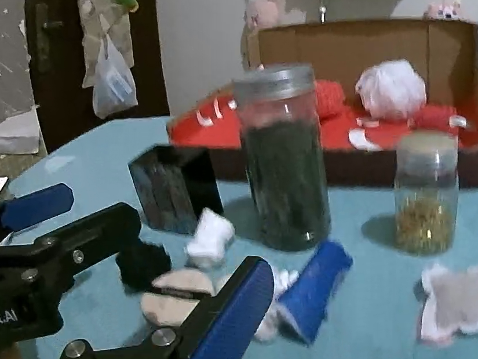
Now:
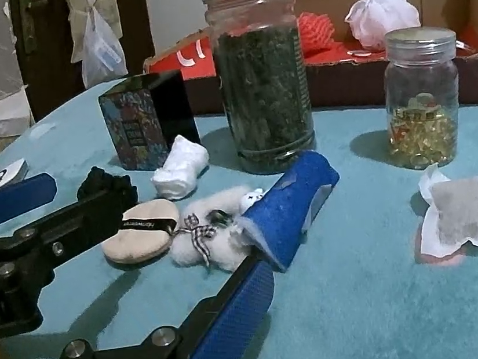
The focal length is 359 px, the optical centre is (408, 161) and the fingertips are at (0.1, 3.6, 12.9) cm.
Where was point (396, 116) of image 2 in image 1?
[404, 213]
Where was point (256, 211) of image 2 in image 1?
[288, 298]
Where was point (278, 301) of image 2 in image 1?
out of view
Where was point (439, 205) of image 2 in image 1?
[437, 295]
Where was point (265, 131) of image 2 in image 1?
[289, 218]
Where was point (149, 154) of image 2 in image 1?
[177, 220]
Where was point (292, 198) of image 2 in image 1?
[317, 285]
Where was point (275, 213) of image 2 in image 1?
[303, 300]
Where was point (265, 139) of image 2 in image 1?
[287, 221]
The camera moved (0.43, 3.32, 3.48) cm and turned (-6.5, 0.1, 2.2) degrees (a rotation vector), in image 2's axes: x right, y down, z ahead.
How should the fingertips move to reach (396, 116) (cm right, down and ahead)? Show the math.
Same point in image 1: (404, 213)
Lens distortion: small
Without the rotation = (404, 213) rotated by (6.5, -0.1, -2.2) degrees = (405, 172)
Shift in y = 172 - 116 = 56 px
Pixels from centre = 172 - 161 = 11 px
Depth = (focal length * move down - pixels from centre * move ahead) / shift = (359 * 3.32 - 11 * 3.48) / 56 = (1191.88 - 38.28) / 56 = 1153.6 / 56 = 20.6 cm
Right of the camera = (x - centre x) * depth / focal length = (396 - 408) * 20.6 / 359 = -0.7 cm
Down from the camera = (y - centre y) * depth / focal length = (116 - 161) * 20.6 / 359 = -2.6 cm
From the fingertips = (right, down, depth) - fingertips = (-0.7, -2.6, 20.6) - (0.1, 3.6, 12.9) = (-0.8, -6.2, 7.7) cm
Between the fingers? no
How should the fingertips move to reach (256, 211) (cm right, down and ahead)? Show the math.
Same point in image 1: (288, 298)
Lens distortion: too large to triangulate
Estimated depth ≈ 14.5 cm
Right of the camera ≈ -6.6 cm
Down from the camera ≈ 2.2 cm
From the fingertips = (right, down, depth) - fingertips = (-6.6, 2.2, 14.5) - (0.1, 3.6, 12.9) = (-6.7, -1.4, 1.6) cm
Between the fingers? no
